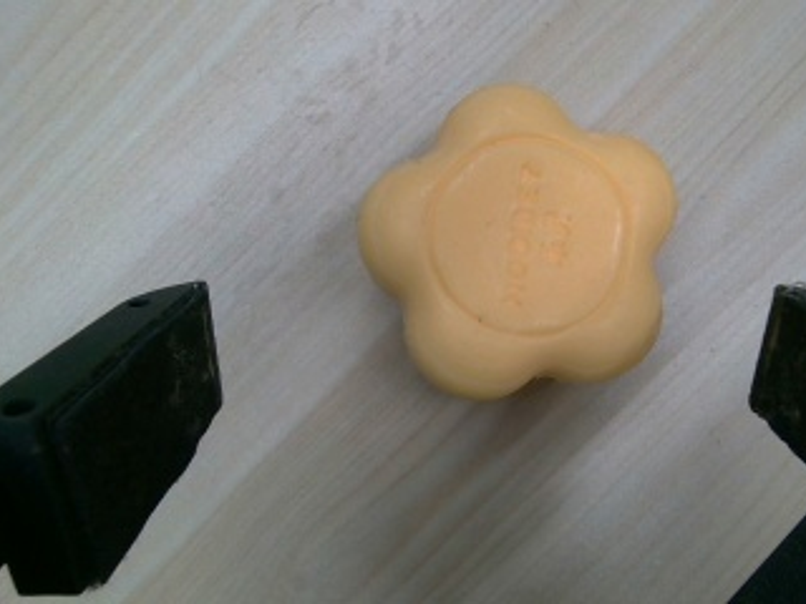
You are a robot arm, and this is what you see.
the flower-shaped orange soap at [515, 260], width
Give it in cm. 6.1 centimetres
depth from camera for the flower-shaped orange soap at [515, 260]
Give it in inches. 4.0 inches
